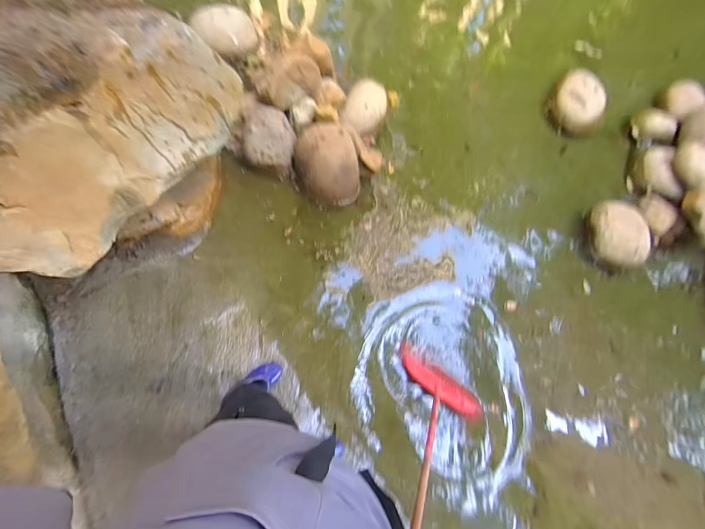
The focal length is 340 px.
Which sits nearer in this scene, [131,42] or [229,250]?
[131,42]

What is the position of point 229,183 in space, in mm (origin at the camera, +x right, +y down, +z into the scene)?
(-554, -363, 1536)

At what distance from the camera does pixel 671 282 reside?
1.617 m

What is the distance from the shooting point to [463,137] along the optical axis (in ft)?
5.647

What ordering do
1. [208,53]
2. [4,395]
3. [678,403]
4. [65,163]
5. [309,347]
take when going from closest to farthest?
[4,395], [65,163], [208,53], [309,347], [678,403]

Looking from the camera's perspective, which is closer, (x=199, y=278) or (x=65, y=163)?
(x=65, y=163)

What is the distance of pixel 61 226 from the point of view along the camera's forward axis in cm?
93.0

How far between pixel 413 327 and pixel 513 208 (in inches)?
37.24

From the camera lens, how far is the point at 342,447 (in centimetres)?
119.9

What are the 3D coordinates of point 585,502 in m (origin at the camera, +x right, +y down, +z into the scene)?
(0.885, 0.903, 1.295)

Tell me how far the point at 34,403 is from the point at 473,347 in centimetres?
144.8

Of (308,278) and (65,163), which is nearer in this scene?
(65,163)

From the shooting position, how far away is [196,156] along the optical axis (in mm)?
1180

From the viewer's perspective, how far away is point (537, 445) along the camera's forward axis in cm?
140.4

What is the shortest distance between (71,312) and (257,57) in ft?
4.963

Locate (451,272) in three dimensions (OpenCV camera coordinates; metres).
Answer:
(0.420, 0.035, 1.443)

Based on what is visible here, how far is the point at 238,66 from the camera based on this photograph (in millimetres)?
1776

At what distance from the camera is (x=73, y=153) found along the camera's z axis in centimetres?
88.1

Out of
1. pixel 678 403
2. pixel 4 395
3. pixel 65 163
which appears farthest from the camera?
pixel 678 403

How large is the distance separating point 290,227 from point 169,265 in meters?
0.505

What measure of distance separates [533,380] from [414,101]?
4.869 feet

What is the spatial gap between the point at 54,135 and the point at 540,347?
1.680m

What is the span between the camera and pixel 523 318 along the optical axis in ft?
4.700
